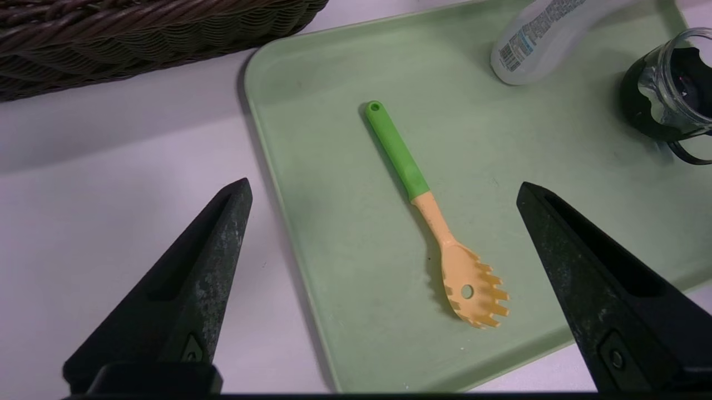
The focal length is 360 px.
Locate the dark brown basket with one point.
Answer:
(139, 33)

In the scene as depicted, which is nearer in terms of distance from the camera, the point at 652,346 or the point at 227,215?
the point at 652,346

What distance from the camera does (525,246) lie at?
10.43 inches

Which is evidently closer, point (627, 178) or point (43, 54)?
point (43, 54)

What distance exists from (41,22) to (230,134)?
0.113m

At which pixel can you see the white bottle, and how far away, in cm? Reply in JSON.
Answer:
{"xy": [542, 39], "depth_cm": 23.4}

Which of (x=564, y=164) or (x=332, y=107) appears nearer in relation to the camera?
(x=332, y=107)

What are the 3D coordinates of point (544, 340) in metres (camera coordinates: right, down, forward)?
(0.134, 0.098, 0.252)

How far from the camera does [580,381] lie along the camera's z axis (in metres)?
0.254

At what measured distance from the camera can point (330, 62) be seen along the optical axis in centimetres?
26.8

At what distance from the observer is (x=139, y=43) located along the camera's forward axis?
195 mm

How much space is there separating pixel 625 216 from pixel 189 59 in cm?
34.9

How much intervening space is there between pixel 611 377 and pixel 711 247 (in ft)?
1.018

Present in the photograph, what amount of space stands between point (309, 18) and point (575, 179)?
0.234 metres

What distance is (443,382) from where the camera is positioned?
237 mm

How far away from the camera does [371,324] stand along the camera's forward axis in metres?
0.239

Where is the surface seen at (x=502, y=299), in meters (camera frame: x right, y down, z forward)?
(0.104, 0.069, 0.254)

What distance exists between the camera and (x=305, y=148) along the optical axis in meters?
0.253

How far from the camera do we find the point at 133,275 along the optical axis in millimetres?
224
